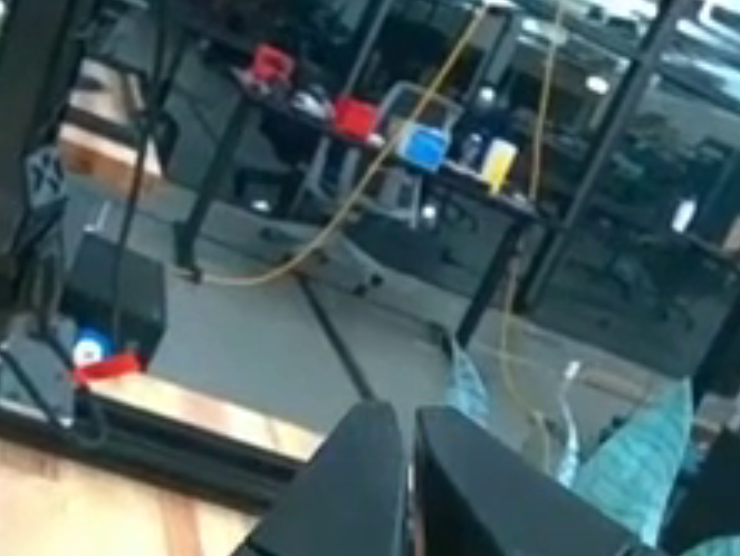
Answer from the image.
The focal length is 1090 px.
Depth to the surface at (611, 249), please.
The depth is 501.8 cm.
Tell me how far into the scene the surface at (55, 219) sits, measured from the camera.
Close to 65.5 cm.
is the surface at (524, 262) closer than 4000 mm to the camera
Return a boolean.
false
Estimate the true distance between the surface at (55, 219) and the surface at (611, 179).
About 449.5 cm, straight-line.
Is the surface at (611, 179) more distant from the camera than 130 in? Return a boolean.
true
